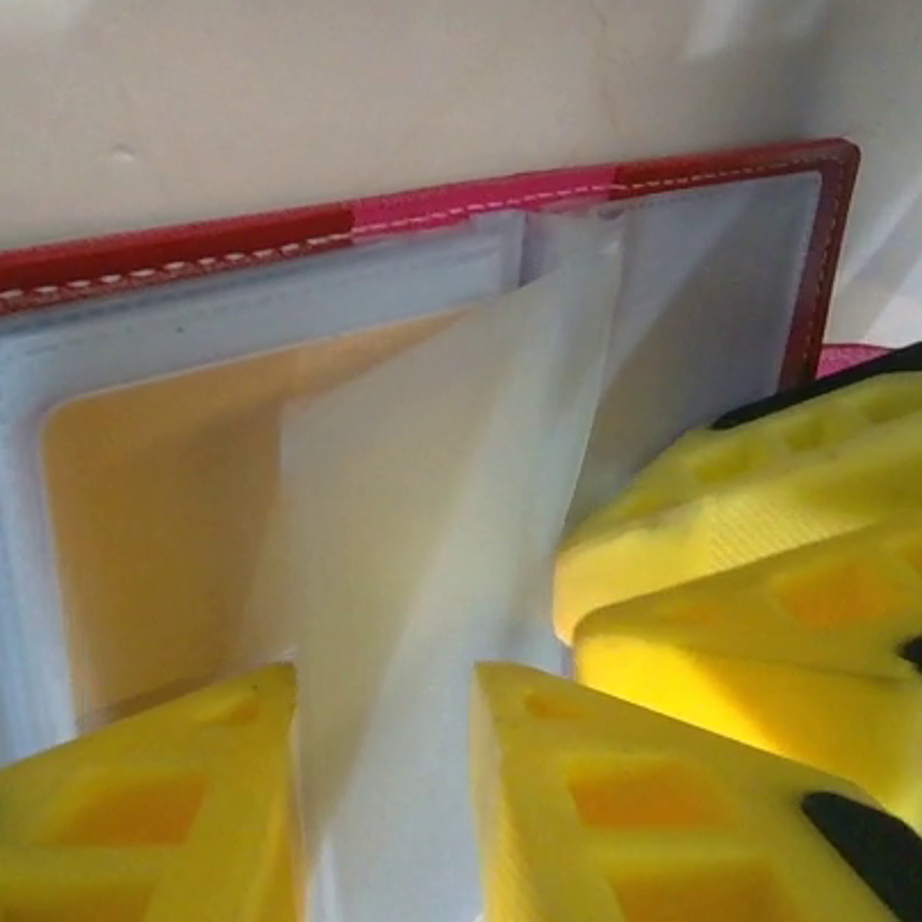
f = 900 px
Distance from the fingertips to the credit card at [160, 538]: 30 millimetres.
